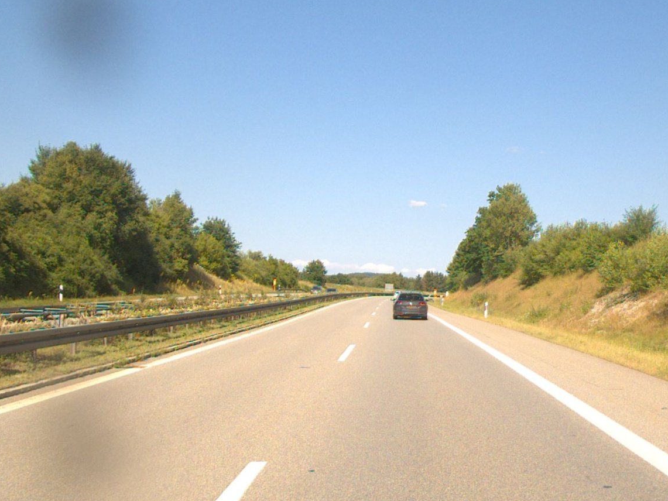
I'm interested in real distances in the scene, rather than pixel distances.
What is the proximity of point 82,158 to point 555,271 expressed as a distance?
128 ft

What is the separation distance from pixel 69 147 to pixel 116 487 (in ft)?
246

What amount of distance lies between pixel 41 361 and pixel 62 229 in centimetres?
5473

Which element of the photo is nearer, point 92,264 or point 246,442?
point 246,442

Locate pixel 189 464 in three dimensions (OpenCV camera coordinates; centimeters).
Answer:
(-126, 180, 843)

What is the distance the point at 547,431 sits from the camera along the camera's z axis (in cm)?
1008

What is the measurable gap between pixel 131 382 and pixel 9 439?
5.86 meters

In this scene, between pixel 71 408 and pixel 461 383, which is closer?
pixel 71 408

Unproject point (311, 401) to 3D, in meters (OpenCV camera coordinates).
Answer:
(-0.31, 1.96, 12.93)

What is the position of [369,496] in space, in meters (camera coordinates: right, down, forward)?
(0.26, 1.74, 6.96)

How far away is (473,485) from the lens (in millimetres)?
7363

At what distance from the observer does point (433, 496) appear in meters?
6.95

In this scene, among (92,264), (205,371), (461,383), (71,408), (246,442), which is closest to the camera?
(246,442)

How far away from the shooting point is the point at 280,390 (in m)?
14.4

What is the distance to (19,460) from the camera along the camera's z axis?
8627 mm

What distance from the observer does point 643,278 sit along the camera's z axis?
136ft

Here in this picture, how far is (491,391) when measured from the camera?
46.3 ft

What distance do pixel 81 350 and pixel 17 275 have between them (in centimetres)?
4078

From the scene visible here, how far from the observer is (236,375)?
16.7m

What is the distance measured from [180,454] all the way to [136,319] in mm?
14038

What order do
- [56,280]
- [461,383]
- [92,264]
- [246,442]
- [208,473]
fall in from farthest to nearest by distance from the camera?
[92,264]
[56,280]
[461,383]
[246,442]
[208,473]

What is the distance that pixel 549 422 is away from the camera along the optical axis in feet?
35.4

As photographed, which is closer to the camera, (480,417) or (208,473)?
(208,473)
